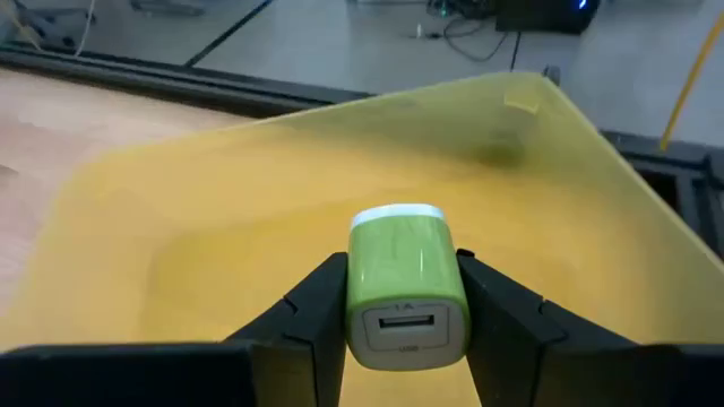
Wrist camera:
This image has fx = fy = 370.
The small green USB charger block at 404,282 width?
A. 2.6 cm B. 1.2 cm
A. 2.6 cm
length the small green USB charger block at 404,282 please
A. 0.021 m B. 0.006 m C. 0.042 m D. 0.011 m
C. 0.042 m
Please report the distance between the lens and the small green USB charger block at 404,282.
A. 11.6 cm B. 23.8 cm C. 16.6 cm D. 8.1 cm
D. 8.1 cm
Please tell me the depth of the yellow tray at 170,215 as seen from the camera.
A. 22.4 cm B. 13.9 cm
A. 22.4 cm
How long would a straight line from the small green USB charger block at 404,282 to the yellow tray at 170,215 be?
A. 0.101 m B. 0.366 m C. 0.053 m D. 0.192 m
D. 0.192 m
